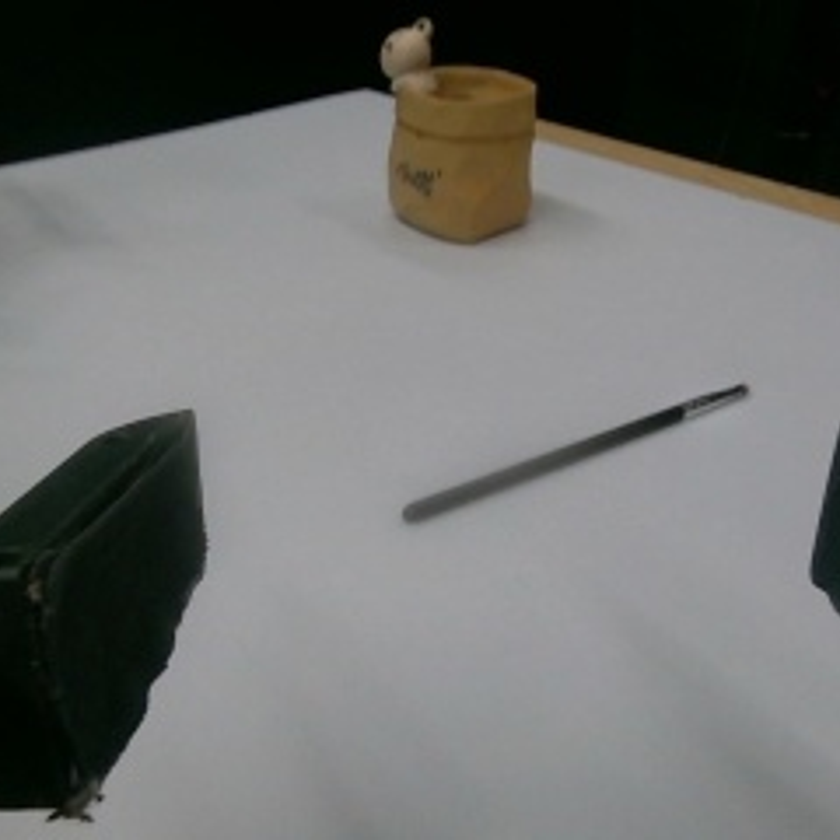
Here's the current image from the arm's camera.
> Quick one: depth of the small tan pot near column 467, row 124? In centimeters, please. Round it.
I'd estimate 38 cm.
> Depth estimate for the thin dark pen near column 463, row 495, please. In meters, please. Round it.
About 0.25 m.
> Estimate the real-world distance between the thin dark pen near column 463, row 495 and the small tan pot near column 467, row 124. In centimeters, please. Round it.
22 cm
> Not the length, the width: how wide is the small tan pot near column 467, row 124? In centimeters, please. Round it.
Looks like 8 cm.
